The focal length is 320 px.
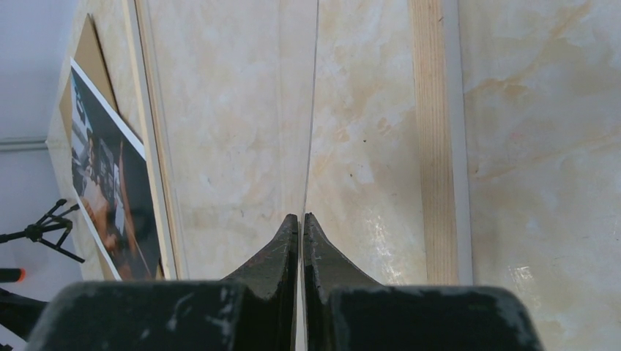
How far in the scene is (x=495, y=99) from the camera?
0.139 metres

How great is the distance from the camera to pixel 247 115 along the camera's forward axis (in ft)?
0.841

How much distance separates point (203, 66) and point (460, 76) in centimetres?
22.8

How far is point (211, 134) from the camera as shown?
29.6 centimetres

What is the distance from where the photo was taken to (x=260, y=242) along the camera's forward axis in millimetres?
269

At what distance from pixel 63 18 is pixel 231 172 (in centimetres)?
53.5

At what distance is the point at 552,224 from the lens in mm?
131

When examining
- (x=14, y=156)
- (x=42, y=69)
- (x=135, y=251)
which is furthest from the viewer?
(x=14, y=156)

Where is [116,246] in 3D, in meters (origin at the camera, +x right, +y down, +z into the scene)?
(-0.337, 0.119, 0.544)

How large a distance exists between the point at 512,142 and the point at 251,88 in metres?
0.183

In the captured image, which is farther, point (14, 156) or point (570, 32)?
point (14, 156)

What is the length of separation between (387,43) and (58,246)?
85.0 centimetres

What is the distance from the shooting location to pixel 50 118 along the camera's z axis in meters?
0.799

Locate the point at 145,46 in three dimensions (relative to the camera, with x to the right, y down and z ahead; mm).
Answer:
(-191, -152, 362)

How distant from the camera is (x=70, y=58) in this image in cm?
55.4

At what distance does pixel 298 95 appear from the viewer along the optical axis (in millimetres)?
217

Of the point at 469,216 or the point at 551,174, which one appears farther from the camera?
the point at 469,216

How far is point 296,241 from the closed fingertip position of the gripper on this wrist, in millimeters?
40

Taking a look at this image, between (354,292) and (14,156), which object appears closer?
(354,292)

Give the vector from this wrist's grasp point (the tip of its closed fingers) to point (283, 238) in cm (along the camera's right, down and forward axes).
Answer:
(-0.5, 0.1, -3.9)

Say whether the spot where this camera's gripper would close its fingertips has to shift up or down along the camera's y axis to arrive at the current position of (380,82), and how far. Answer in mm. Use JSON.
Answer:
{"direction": "up", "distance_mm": 73}

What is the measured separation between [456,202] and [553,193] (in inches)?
1.46

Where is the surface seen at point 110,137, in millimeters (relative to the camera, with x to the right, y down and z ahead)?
(-307, -62, 480)

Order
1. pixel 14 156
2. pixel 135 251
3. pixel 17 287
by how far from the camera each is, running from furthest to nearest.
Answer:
pixel 14 156
pixel 17 287
pixel 135 251

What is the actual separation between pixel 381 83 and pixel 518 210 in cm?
9.2

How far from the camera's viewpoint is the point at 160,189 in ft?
1.240

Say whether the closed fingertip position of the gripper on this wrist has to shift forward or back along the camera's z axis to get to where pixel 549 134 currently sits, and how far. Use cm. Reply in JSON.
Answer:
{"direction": "back", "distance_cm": 2.1}
